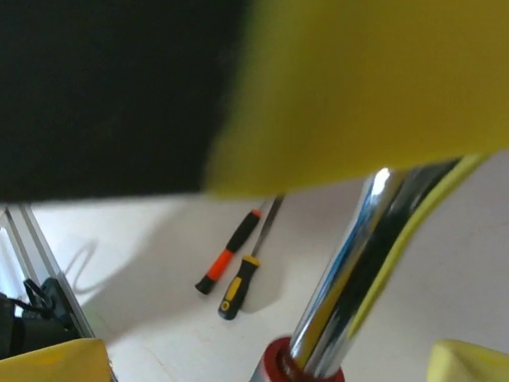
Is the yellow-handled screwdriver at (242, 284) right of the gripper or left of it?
Left.
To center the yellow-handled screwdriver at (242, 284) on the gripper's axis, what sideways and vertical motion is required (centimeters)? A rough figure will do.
Left by 2cm and down by 14cm.
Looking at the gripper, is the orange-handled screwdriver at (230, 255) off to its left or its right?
Left.
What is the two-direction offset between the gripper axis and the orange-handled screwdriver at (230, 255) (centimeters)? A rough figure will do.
Left by 4cm and down by 13cm.
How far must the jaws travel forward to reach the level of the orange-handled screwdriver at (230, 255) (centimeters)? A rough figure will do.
26cm.
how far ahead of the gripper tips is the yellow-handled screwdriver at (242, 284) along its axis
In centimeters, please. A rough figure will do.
22cm.
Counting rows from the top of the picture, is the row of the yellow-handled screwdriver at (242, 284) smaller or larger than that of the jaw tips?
Smaller.
